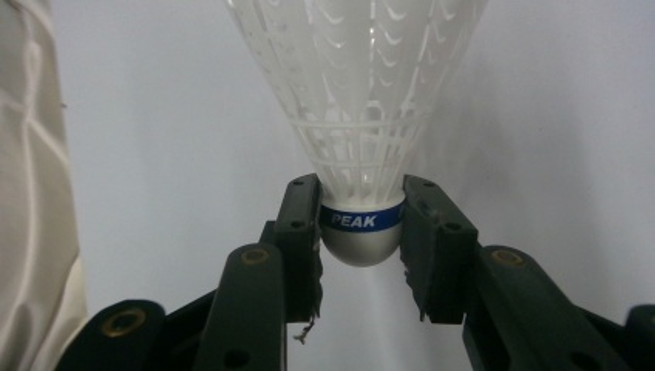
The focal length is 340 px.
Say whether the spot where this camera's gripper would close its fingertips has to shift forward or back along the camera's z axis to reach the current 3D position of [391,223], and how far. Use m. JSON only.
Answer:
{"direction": "back", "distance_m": 0.024}

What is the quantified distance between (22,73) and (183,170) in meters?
0.13

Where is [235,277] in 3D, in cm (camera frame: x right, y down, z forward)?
(-1.8, 1.8, 6.4)

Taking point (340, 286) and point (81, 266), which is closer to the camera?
point (340, 286)

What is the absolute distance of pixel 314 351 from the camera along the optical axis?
0.16 metres

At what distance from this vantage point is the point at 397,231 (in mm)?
91

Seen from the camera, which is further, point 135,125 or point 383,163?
point 135,125

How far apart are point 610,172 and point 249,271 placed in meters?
0.16

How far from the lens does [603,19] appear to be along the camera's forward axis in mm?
150

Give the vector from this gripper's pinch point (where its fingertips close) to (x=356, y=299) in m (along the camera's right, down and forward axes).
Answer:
(0.005, 0.048, 0.049)

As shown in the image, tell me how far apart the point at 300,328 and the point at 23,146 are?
0.20 m

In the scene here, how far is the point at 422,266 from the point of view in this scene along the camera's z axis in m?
0.08

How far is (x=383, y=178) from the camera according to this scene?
3.21 inches

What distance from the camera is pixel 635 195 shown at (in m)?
0.14

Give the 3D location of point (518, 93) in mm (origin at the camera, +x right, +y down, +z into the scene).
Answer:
(88, -42, 154)

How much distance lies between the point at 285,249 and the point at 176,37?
158 mm

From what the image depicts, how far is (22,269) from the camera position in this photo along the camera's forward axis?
202 millimetres

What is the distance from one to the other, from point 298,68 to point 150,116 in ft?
0.48

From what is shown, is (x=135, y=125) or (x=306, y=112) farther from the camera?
(x=135, y=125)

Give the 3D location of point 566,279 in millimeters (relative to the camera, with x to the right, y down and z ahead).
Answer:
(106, 42, 148)

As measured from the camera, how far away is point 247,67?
0.570 ft

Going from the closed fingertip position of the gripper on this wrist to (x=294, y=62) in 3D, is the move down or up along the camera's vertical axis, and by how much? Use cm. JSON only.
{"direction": "up", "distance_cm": 3.1}

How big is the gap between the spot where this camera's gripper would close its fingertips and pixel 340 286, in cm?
6.6

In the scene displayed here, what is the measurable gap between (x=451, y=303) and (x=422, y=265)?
11mm

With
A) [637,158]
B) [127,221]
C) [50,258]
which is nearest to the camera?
[637,158]

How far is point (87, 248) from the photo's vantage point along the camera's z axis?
0.602 feet

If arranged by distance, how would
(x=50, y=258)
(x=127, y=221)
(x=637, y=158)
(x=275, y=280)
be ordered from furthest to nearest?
(x=50, y=258), (x=127, y=221), (x=637, y=158), (x=275, y=280)
